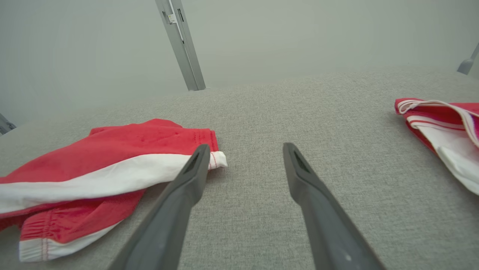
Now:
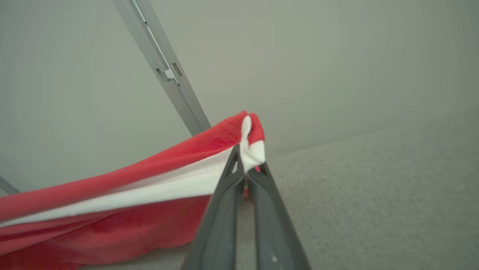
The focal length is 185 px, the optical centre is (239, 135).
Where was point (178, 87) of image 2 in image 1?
[178, 32]
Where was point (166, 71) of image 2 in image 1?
[170, 15]
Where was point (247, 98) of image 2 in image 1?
[234, 51]
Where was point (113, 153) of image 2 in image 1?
[109, 86]
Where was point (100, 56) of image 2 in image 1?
out of view
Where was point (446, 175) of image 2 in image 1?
[336, 82]
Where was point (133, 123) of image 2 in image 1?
[132, 59]
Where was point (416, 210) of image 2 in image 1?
[314, 92]
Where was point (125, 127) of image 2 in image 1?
[125, 61]
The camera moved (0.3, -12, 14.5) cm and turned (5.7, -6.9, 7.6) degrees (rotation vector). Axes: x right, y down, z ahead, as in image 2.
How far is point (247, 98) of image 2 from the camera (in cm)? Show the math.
In image 1: (234, 51)
Lens distortion: small
With the camera's turn undone = (234, 51) rotated by (-5.7, 6.9, -7.6) degrees = (247, 72)
Disparity in y = 72 − 98 = -26 px
Pixels from centre = 72 − 135 = -63 px
Depth = (focal length × move down − pixels from centre × move ahead) ÷ disparity = (185 × (-12) − (-63) × 14.5) ÷ (-26) = (-2220 − (-913.5)) ÷ (-26) = -1306.5 ÷ (-26) = 50.2 cm
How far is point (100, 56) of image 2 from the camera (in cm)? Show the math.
In image 1: out of view, so can't triangulate
Depth by eye ≈ 46.0 cm
